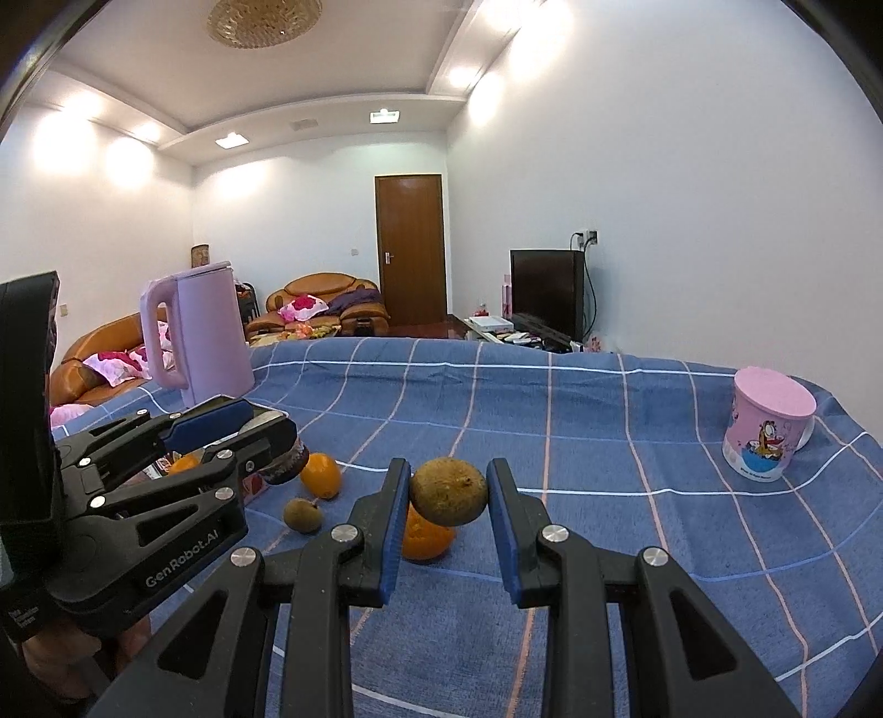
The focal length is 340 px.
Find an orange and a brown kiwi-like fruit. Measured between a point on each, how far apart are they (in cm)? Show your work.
Orange: at (320, 474), depth ≈ 25.1 cm
Brown kiwi-like fruit: at (448, 492), depth ≈ 10.6 cm
Difference in the image plane ≈ 10.8 cm
Depth difference = 25.1 − 10.6 = 14.5 cm
Straight-line distance = √(difference in the image plane² + depth difference²) = √(10.8² + 14.5²) = 18.1 cm
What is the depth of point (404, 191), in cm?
390.0
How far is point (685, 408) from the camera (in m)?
0.311
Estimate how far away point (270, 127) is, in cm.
278.8
